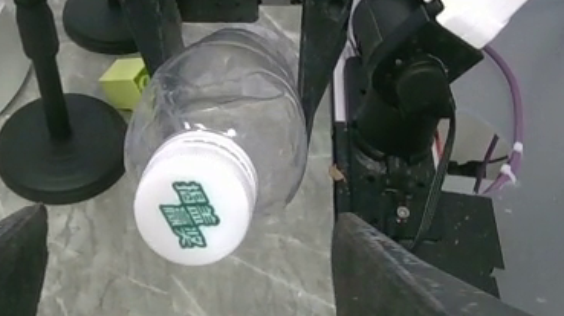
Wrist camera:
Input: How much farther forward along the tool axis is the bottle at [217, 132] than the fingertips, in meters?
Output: 0.024m.
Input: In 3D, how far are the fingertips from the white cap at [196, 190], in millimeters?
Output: 12mm.
